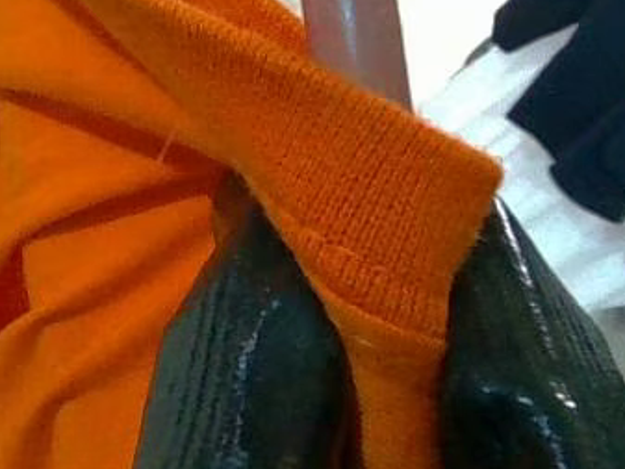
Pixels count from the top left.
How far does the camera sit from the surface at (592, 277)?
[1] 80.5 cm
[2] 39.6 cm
1
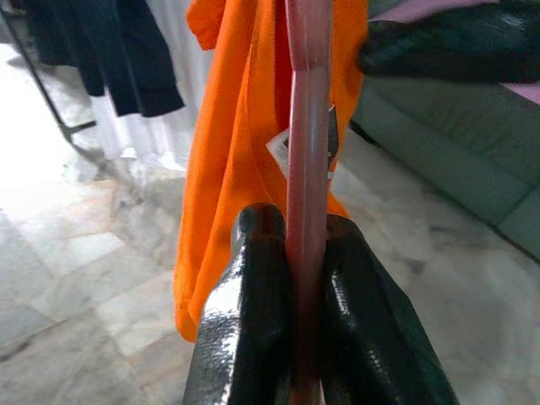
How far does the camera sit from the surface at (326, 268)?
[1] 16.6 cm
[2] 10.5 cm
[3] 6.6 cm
3
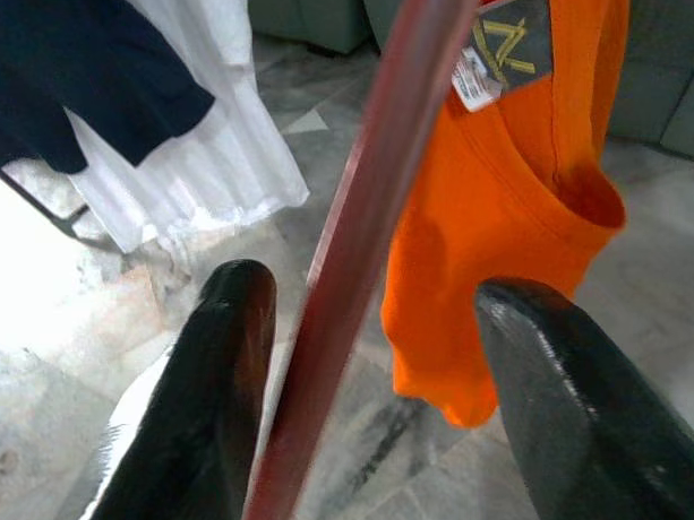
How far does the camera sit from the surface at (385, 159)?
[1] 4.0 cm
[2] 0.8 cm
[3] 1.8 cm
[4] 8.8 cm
4
